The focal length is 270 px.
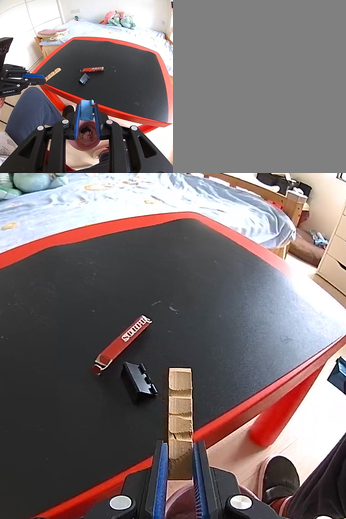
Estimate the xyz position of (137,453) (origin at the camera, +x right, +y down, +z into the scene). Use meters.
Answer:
(-0.032, 0.092, 0.222)

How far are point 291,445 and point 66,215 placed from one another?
1.037m

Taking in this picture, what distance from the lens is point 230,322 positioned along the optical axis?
354mm

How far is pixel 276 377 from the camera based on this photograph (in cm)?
29.5

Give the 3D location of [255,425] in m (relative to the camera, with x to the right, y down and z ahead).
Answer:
(0.232, 0.218, 0.713)

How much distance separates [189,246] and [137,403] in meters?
0.359

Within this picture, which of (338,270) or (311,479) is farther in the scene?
(338,270)

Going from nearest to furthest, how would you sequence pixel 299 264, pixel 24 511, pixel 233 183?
pixel 24 511 → pixel 233 183 → pixel 299 264

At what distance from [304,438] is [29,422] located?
789mm

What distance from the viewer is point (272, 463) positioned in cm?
64.4

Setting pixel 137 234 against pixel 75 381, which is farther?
pixel 137 234

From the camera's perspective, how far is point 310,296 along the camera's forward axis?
0.432 meters

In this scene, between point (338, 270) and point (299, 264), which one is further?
point (299, 264)

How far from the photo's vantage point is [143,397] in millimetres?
256

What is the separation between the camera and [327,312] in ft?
1.334

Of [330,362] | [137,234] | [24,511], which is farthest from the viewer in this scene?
[330,362]

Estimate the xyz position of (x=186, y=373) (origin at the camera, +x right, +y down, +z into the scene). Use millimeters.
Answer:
(7, 14, 142)

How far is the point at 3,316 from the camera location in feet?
1.092

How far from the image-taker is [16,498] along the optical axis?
0.177 m

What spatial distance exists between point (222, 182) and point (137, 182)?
0.415 m

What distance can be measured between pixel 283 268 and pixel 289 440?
0.525 m

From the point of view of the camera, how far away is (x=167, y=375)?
0.930ft

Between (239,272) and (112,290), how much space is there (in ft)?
0.712
